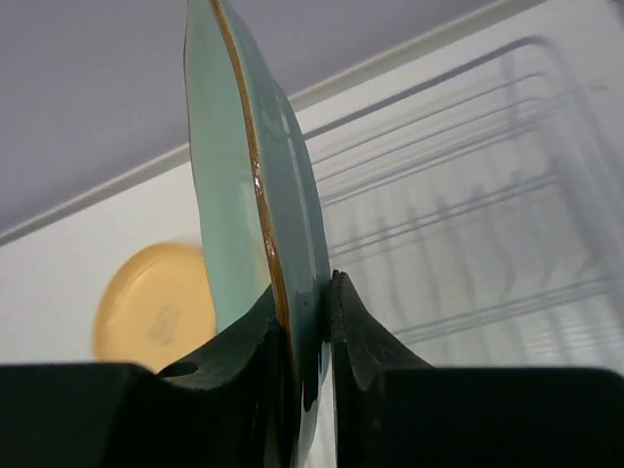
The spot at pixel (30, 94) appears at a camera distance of 21.2 inches.
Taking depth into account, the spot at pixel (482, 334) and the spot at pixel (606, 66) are 11.5 inches apart.
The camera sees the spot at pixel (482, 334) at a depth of 15.8 inches.
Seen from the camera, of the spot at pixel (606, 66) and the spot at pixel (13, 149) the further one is the spot at pixel (13, 149).
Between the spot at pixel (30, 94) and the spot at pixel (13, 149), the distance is 4.7 inches.
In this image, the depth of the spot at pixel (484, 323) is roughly 15.9 inches.
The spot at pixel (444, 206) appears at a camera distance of 17.9 inches.
